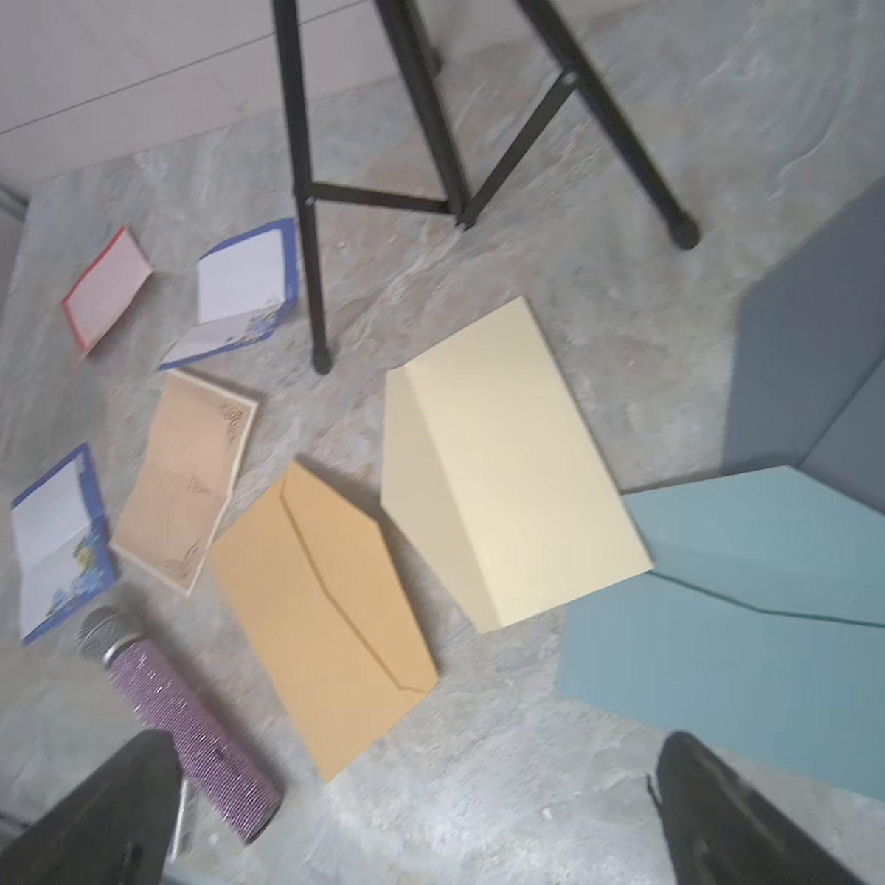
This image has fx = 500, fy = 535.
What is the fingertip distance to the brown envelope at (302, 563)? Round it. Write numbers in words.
Thirty-six centimetres
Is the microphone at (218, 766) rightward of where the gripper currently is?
No
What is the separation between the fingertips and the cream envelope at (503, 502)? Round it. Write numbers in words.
Thirty centimetres
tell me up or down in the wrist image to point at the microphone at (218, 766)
Down
